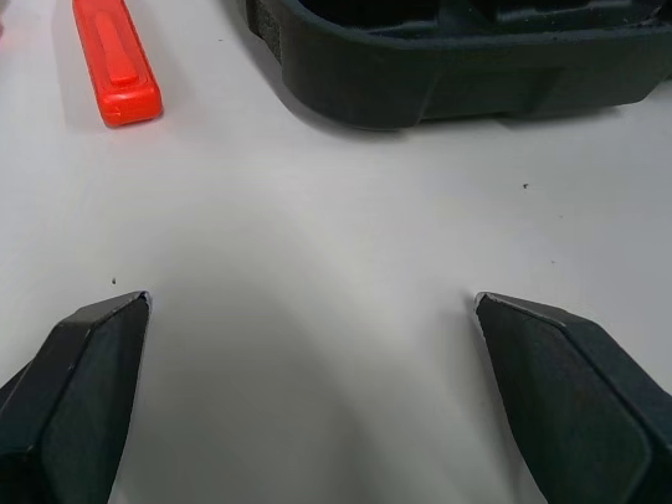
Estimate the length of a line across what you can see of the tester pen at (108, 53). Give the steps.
Real size ~ 1.7 cm
Edge pixels: (86, 60), (142, 44)
Size in pixels = sqrt((142 - 86)**2 + (60 - 44)**2) = 58 px
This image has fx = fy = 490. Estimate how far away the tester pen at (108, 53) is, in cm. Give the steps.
Depth = focal length * real size / size in pixels = 490 * 1.7 / 58 = 14.4 cm
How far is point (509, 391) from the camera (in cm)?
8.9
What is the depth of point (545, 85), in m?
0.12
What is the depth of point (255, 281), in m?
0.11
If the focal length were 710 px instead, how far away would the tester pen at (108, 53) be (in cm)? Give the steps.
Depth = focal length * real size / size in pixels = 710 * 1.7 / 58 = 20.8 cm
